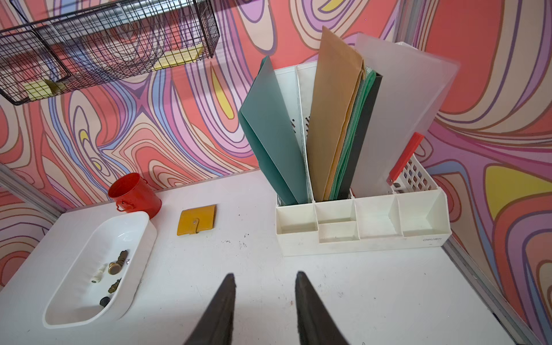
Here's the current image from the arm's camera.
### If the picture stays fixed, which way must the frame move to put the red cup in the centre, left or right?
Left

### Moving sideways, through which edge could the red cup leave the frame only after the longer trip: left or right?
Right

